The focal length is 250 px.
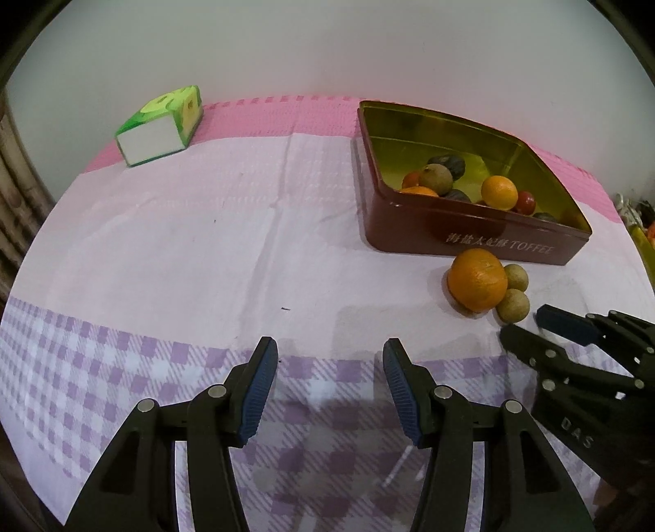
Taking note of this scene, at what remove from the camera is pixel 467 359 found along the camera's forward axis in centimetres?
13.5

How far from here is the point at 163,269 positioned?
16.1 centimetres

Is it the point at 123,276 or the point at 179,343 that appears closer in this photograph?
the point at 179,343

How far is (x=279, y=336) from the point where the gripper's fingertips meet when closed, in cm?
3.0

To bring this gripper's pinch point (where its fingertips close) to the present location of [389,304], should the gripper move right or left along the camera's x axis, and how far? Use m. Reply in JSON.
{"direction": "right", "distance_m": 0.038}

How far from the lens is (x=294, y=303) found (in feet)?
0.498

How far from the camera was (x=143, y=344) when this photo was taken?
130 millimetres

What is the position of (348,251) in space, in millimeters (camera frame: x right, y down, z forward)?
(13, -17, 174)

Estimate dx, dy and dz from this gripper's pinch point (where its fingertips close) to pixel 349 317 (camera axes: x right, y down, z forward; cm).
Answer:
(1.3, -1.1, 1.8)

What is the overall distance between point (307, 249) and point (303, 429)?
0.377ft

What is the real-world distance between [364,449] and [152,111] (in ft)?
1.296

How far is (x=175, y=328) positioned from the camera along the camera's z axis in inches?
5.46

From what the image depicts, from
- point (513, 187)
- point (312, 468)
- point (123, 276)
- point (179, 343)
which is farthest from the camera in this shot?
point (513, 187)

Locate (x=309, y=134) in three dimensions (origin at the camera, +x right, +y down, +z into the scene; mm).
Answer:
(-23, -170, 267)

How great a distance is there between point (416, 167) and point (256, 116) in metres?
0.238

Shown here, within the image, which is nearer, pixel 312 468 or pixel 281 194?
pixel 312 468

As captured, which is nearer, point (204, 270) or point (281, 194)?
point (204, 270)

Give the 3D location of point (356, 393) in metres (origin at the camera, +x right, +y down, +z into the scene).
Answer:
(0.015, 0.062, 0.125)

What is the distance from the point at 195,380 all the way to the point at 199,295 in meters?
0.056

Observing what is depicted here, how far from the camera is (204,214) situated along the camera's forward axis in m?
0.191

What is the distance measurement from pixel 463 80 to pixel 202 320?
1.637 ft

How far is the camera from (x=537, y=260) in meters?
0.176

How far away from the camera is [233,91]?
1.087ft

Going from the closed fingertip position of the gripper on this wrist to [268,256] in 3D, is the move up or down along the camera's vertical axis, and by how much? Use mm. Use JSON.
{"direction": "up", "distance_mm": 49}

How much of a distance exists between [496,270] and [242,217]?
188 millimetres

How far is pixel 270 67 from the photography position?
30.0 centimetres

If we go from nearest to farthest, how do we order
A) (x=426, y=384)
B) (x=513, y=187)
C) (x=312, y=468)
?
(x=426, y=384)
(x=312, y=468)
(x=513, y=187)
